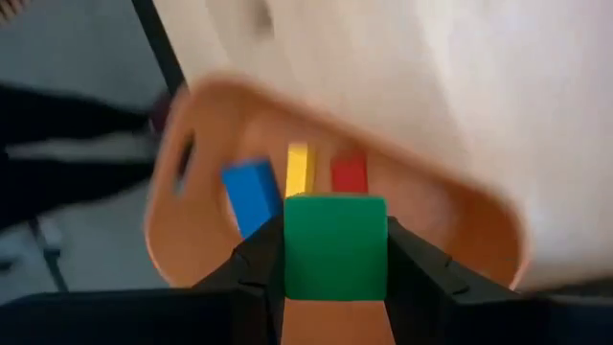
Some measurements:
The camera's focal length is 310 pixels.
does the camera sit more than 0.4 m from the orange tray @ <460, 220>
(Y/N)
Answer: N
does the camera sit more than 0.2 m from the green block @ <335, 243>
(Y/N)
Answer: N
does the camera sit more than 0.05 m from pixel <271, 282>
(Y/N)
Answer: Y
